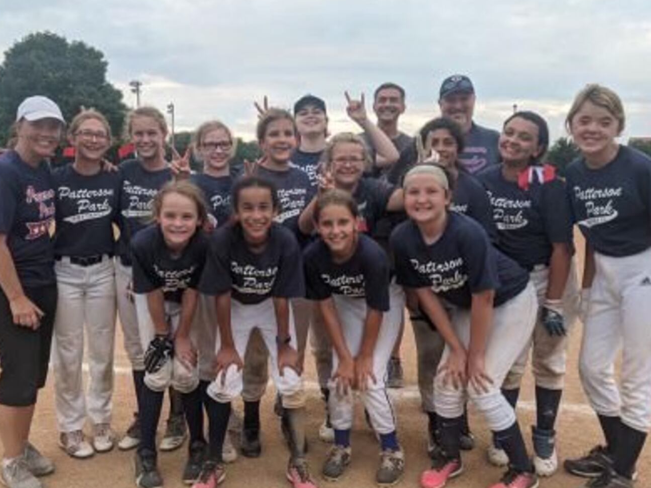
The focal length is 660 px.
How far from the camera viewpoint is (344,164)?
3.76 metres

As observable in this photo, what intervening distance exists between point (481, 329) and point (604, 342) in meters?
0.71

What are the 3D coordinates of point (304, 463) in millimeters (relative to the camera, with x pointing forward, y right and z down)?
(3590, -116, 1207)

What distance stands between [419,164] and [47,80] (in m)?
59.0

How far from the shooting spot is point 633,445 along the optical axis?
11.3 feet

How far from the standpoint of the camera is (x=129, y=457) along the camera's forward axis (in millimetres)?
3925

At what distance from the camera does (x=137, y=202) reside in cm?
396

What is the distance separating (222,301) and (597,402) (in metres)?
2.13

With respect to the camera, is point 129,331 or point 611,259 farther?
point 129,331

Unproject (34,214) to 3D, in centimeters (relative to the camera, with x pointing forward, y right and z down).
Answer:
(352, -159, -16)

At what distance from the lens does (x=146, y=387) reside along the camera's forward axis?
370 cm

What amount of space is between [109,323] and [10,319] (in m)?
0.64

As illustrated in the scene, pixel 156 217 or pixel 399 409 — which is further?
pixel 399 409

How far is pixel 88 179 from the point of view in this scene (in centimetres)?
383

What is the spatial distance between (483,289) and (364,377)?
83 centimetres

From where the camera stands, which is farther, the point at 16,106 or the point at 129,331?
the point at 16,106

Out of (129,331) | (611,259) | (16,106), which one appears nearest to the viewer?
(611,259)

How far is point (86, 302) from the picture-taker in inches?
153

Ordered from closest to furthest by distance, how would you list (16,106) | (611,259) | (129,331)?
(611,259), (129,331), (16,106)

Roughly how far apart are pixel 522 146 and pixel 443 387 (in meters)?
1.41

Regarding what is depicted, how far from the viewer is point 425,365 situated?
13.7ft

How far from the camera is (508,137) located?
3.76 metres

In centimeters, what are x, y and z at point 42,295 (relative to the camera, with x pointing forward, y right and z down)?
(363, -159, 29)
